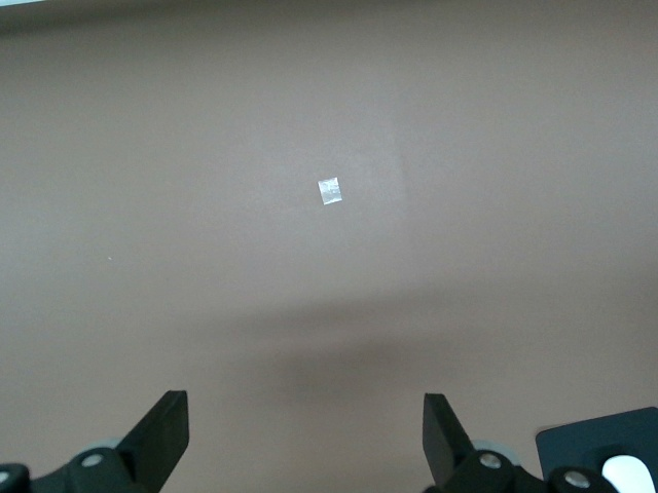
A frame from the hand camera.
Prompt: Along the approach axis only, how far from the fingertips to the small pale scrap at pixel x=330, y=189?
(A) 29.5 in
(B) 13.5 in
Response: B

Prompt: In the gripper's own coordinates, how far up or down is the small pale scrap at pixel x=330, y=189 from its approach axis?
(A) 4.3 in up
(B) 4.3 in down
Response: A

